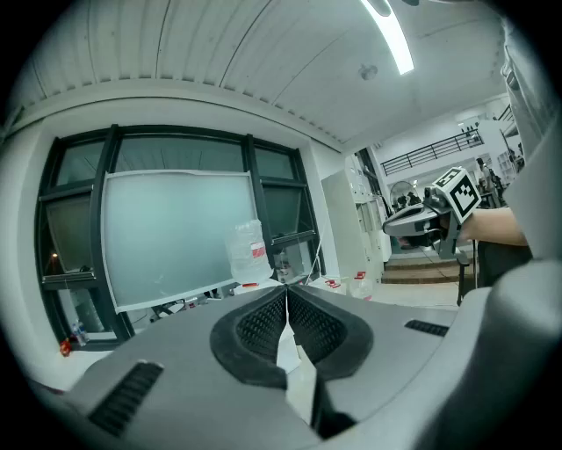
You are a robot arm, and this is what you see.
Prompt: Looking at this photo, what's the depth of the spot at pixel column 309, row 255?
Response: Around 2187 mm.

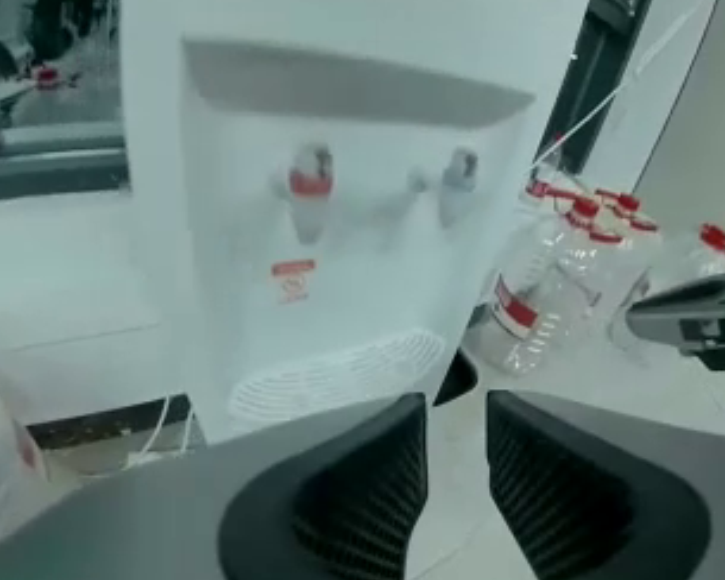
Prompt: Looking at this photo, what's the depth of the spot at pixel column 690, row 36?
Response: Around 717 mm.

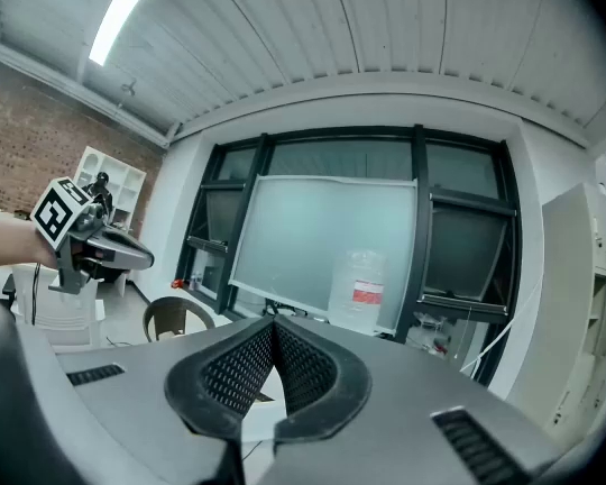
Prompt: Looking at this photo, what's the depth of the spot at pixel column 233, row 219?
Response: Around 1887 mm.

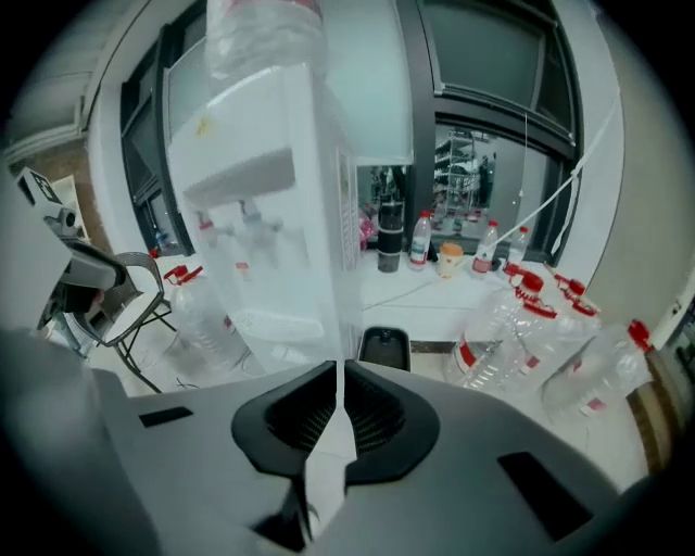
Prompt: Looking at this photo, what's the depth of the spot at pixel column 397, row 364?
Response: Around 546 mm.

